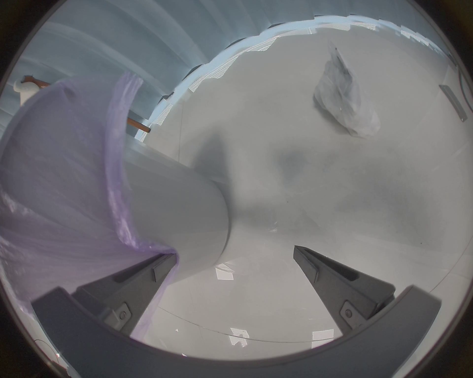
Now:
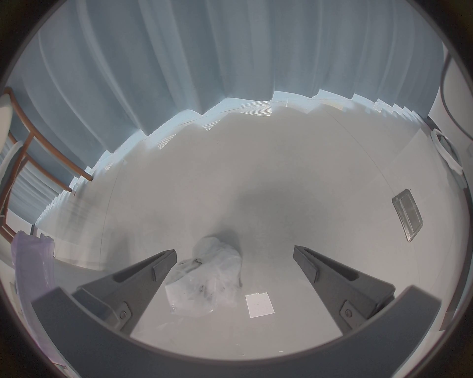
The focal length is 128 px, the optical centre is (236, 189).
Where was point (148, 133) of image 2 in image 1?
[207, 62]
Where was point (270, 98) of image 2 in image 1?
[312, 20]
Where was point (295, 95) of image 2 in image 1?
[332, 17]
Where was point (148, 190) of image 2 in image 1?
[230, 91]
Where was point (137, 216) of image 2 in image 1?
[225, 109]
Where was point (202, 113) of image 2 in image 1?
[257, 35]
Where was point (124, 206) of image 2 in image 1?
[203, 114]
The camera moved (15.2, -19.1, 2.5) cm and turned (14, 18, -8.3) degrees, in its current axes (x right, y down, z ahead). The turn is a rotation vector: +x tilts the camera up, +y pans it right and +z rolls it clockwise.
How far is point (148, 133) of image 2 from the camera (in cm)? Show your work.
Match in image 1: (207, 62)
Lens distortion: too large to triangulate
Depth ≈ 37.6 cm
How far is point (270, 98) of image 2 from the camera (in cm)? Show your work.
Match in image 1: (312, 20)
Lens distortion: too large to triangulate
Depth ≈ 38.0 cm
